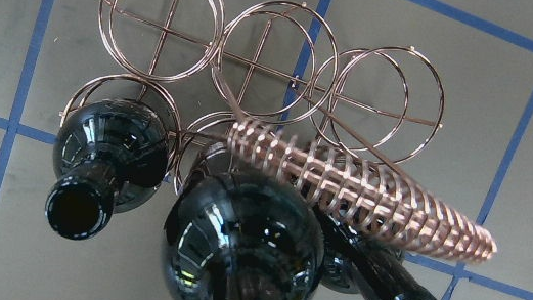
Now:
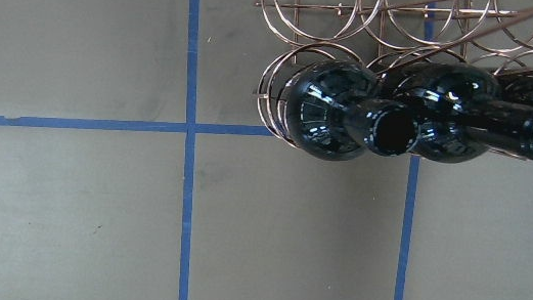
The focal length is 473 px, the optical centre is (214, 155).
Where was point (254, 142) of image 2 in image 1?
hidden
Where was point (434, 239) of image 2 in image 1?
out of view
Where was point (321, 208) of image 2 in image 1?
[133, 249]
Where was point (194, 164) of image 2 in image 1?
[7, 166]
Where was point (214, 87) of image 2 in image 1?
[49, 91]
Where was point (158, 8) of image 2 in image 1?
out of view
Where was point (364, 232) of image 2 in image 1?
hidden
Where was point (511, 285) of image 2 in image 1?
out of view
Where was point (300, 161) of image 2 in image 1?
hidden
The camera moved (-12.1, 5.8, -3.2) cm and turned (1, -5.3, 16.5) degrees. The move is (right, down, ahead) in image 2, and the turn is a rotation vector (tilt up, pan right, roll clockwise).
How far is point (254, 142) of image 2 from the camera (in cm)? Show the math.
Match in image 1: hidden, so can't triangulate
Depth by eye ≈ 49.1 cm
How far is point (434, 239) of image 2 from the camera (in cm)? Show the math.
Match in image 1: out of view, so can't triangulate
Depth by eye ≈ 51.3 cm
